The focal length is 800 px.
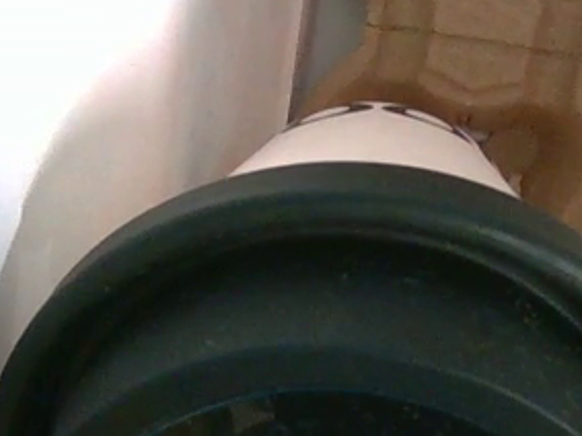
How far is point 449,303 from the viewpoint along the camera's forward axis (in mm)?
72

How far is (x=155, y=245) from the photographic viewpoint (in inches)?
3.02

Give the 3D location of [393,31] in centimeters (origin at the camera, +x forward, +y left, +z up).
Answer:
(24.9, -3.1, 5.6)

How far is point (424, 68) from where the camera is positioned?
24.8 centimetres

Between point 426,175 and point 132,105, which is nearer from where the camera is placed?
point 426,175

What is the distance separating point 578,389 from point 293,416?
0.026m

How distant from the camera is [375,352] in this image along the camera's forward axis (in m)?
0.066

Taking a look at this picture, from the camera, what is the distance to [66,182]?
0.104 m

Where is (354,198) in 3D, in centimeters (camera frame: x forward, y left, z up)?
(7.5, -0.6, 0.2)

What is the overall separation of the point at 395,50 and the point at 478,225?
0.183m

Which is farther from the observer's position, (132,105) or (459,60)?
(459,60)

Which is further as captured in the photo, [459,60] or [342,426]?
[459,60]

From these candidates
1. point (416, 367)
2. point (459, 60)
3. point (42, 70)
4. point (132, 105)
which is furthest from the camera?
point (459, 60)

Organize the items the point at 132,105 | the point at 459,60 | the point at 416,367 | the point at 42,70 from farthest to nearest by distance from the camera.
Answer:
the point at 459,60 > the point at 132,105 > the point at 42,70 > the point at 416,367

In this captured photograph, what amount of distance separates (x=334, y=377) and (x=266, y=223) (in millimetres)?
16

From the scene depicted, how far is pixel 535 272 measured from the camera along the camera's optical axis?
0.076 meters

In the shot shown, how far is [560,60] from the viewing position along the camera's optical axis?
9.52 inches

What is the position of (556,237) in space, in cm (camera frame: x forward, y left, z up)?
(7.7, -2.6, -0.2)

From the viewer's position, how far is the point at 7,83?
8.8cm

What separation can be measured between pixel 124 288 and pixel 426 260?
0.030 m

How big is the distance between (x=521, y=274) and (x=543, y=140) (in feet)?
0.623

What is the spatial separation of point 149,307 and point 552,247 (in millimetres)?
39

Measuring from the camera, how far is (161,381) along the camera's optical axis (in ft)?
0.226
